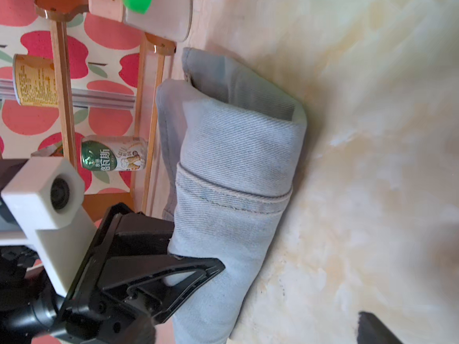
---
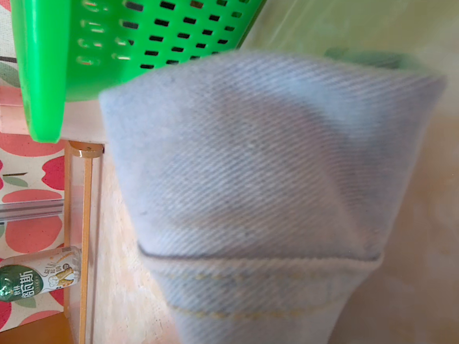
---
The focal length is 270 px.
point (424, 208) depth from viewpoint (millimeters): 86
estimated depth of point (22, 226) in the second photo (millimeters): 806
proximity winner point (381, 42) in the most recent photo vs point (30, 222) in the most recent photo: point (381, 42) in the most recent photo
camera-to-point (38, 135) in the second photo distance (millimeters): 126
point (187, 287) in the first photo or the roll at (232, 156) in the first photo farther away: point (187, 287) in the first photo
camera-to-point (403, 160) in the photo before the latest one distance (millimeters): 107
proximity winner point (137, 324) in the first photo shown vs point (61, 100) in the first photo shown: point (137, 324) in the first photo shown
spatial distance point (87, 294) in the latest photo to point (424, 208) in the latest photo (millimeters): 558
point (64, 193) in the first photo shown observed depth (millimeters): 158
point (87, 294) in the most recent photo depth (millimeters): 497
